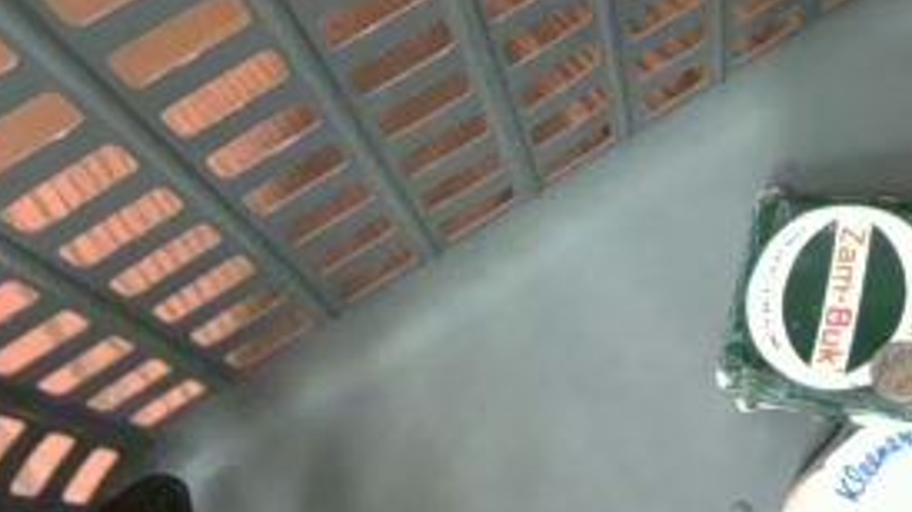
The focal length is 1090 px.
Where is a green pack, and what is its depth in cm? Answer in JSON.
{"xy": [847, 297], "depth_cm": 30.8}
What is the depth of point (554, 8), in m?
0.265
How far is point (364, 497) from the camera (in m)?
0.328
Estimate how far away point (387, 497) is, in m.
0.328
